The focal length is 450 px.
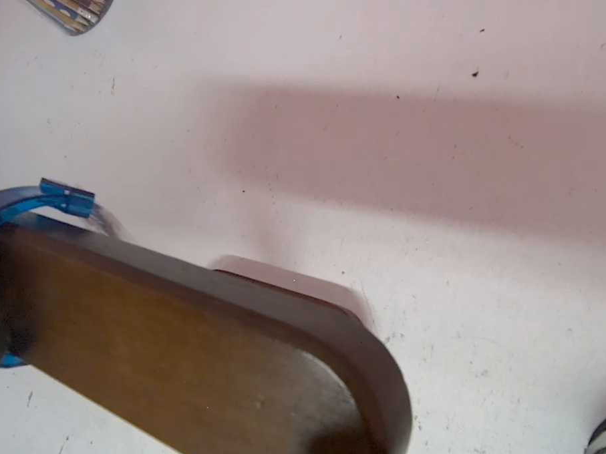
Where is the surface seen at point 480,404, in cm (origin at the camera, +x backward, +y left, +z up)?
(-22.1, -9.1, -8.5)

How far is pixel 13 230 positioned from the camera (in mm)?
160

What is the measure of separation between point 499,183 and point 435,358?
0.317 ft

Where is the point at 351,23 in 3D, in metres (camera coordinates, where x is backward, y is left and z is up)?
(-0.319, -0.035, 0.134)

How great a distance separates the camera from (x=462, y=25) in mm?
278

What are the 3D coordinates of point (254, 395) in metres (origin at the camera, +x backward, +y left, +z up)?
(-0.108, 0.011, -0.038)

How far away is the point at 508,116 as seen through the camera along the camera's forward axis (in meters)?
0.250

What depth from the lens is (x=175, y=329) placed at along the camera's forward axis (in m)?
0.119

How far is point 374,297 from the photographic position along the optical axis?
262 mm

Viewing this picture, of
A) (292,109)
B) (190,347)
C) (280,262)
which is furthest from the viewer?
(292,109)

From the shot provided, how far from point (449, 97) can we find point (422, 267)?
0.325 ft

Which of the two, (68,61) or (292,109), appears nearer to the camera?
(292,109)

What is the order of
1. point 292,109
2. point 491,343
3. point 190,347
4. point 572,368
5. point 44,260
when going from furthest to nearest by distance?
point 292,109 → point 491,343 → point 572,368 → point 44,260 → point 190,347

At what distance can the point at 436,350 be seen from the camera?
238 mm

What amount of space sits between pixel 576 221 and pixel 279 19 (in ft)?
0.825

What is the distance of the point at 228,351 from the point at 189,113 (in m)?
0.296

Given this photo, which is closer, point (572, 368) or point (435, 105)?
point (572, 368)

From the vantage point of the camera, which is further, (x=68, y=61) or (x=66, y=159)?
(x=68, y=61)

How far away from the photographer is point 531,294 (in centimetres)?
22.2

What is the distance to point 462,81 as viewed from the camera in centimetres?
26.9

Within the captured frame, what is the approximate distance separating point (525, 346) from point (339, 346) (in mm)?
161

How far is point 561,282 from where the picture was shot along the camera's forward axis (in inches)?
8.54

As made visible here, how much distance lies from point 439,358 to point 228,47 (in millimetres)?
275
